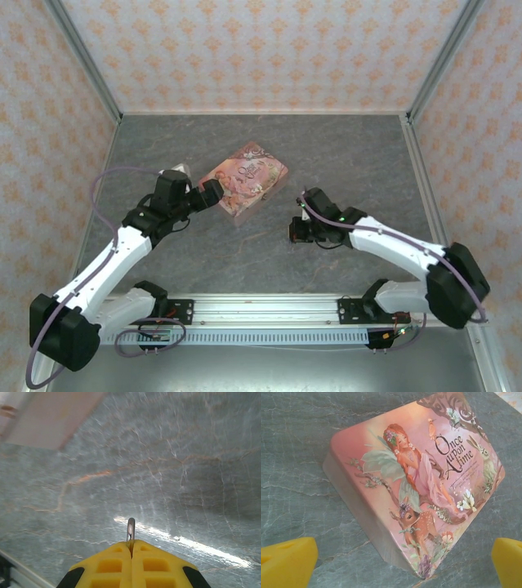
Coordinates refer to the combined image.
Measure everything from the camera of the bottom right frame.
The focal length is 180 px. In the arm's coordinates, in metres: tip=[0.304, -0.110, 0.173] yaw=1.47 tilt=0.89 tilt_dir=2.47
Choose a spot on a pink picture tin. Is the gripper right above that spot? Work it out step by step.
Pink picture tin: pixel (413, 485)
Spot straight below the gripper: (337, 536)
Gap right in the picture ≈ 0.062 m
Gap up in the picture ≈ 0.056 m
Picture right, in the arm's axes = (cos(yaw), sin(yaw)) = (cos(1.47), sin(1.47)) = (0.101, 0.995)
Picture up, in the arm's axes = (-sin(yaw), cos(yaw)) = (-0.995, 0.101)
Move = gap right · picture right + gap up · picture up = 0.062 · (0.101, 0.995) + 0.056 · (-0.995, 0.101) = (-0.049, 0.067) m
Goal = tip + move = (0.304, -0.110) + (-0.049, 0.067) = (0.255, -0.043) m
Length of the move = √((-0.049)² + 0.067²) = 0.083 m
Lined up (within 0.02 m)? 0.083 ≥ 0.02, so no
